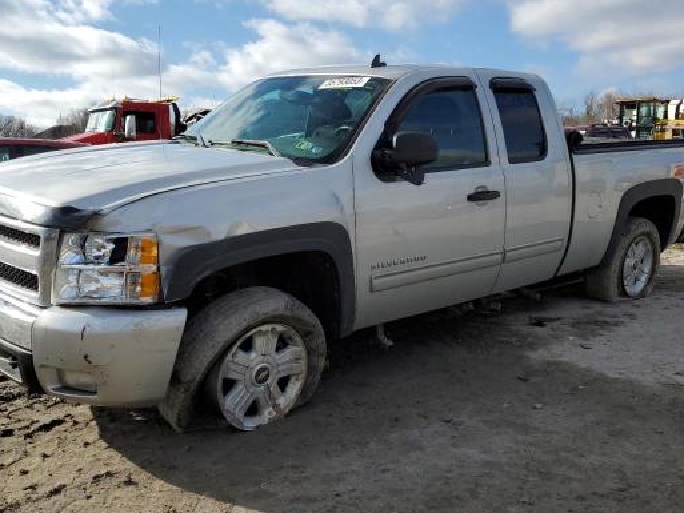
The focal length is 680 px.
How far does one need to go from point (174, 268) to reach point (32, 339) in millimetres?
651

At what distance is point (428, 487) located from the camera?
2.97m

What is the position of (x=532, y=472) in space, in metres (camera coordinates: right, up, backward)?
(0.85, -0.97, -3.10)

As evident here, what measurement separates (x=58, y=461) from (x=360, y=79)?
266 cm

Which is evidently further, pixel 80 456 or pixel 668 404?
pixel 668 404

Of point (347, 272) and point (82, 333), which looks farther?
point (347, 272)

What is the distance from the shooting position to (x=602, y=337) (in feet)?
16.7

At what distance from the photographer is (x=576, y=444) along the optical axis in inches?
133

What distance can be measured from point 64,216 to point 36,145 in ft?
19.1

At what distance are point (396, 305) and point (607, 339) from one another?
6.51ft

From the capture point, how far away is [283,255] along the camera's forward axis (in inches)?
138

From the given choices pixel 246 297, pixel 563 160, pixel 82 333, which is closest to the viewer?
pixel 82 333

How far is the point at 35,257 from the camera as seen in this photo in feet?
9.49

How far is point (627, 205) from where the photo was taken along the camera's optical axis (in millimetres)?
5629

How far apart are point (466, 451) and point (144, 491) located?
1.49m

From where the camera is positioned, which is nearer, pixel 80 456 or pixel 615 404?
pixel 80 456

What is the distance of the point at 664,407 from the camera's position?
386 centimetres

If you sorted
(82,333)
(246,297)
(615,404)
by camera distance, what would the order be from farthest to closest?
1. (615,404)
2. (246,297)
3. (82,333)

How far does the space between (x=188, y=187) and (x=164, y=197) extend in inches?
5.6

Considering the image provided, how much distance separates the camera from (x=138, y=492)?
9.53 ft

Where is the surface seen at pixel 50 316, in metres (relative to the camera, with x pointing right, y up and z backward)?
(-1.22, -0.25, -2.81)

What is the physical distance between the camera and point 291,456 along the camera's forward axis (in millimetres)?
3200

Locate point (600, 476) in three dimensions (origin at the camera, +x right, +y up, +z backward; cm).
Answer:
(115, -97, -307)
